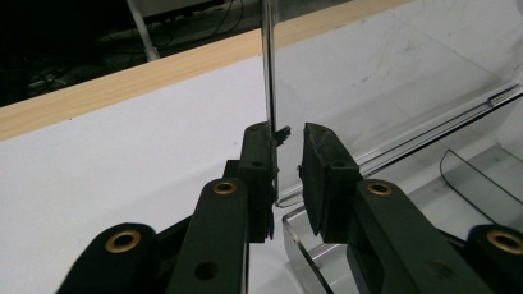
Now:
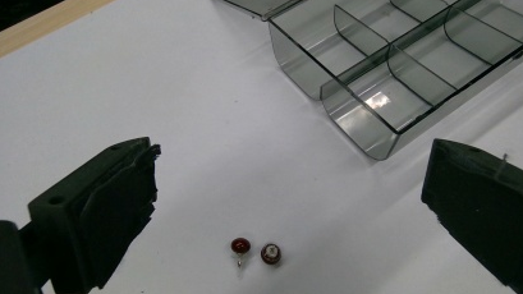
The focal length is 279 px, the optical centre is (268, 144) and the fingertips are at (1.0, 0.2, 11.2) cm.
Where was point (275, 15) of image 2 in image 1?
[290, 214]
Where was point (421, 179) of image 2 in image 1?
out of view
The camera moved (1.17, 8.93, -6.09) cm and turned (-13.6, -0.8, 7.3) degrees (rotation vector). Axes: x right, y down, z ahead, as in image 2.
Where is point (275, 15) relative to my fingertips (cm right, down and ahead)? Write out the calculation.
Match in image 1: (290, 214)
Lens distortion: small
With the camera's turn undone = (290, 214) rotated by (13.6, 0.8, -7.3) degrees = (298, 143)
Shift in y = 143 - 15 = 128 px
Pixels from centre = 143 - 144 = -1 px
Depth = (focal length * move down - pixels from centre * move ahead) / shift = (279 * 8.93 - (-1) * (-6.09)) / 128 = (2491.47 - 6.09) / 128 = 2485.38 / 128 = 19.4 cm
Right of the camera = (x - centre x) * depth / focal length = (275 - 268) * 19.4 / 279 = 0.5 cm
Down from the camera = (y - centre y) * depth / focal length = (15 - 144) * 19.4 / 279 = -9.0 cm
Offset = (right, down, depth) - fingertips = (0.5, -9.0, 19.4) - (1.0, 0.2, 11.2) = (-0.5, -9.2, 8.2) cm
If I closed now, would that point be between the fingertips? no
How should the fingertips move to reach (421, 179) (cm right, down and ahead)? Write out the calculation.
Match in image 1: out of view, so can't triangulate
Depth by eye: about 17.3 cm
Right of the camera = (x - centre x) * depth / focal length = (421 - 268) * 17.3 / 279 = 9.5 cm
Down from the camera = (y - centre y) * depth / focal length = (179 - 144) * 17.3 / 279 = 2.2 cm
Offset = (right, down, depth) - fingertips = (9.5, 2.2, 17.3) - (1.0, 0.2, 11.2) = (8.5, 2.0, 6.1) cm
If I closed now, would that point be between the fingertips? no
